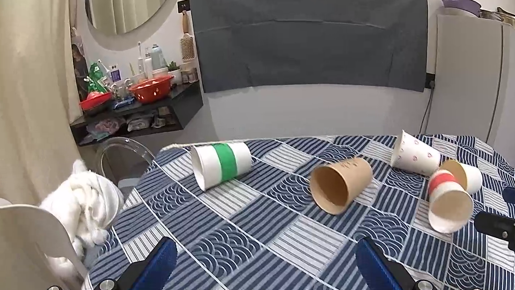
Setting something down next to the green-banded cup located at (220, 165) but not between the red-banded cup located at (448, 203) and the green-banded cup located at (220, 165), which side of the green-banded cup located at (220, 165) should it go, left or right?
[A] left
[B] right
[A] left
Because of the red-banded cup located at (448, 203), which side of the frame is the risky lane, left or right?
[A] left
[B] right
[B] right
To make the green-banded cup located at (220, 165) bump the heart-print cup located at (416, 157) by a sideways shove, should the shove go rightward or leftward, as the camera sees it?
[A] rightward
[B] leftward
[A] rightward
